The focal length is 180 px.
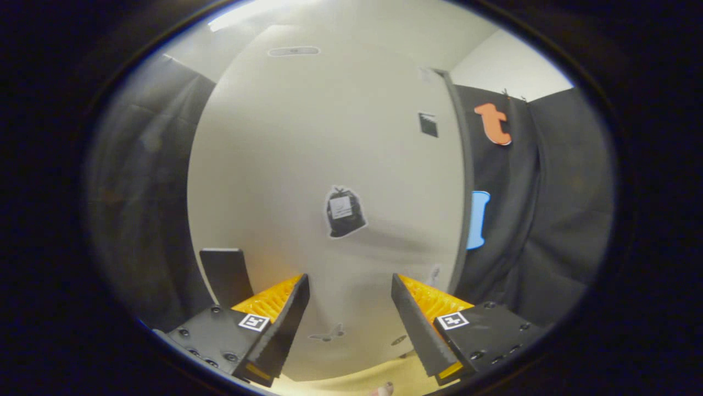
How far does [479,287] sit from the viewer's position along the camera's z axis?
0.735 metres

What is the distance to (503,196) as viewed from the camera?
0.660 m

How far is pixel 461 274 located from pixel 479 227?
0.985 feet

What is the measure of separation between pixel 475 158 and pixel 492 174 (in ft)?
0.414

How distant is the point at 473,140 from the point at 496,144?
5.37 inches

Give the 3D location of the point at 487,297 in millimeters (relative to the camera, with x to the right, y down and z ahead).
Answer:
(797, 640, 727)

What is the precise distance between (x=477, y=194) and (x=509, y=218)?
0.815 ft

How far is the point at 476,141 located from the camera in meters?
0.675

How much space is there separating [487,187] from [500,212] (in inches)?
6.13

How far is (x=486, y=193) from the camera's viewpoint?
2.261ft

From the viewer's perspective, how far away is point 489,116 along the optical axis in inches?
24.41

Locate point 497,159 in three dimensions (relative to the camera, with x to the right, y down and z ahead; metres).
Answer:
(0.690, -0.257, 0.648)

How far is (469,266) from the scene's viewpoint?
2.436 ft

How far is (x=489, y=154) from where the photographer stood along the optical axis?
2.167 ft

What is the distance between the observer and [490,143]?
651mm

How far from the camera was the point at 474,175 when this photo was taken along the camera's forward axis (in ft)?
2.306

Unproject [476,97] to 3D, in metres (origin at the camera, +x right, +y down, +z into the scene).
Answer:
(0.647, -0.663, 0.620)
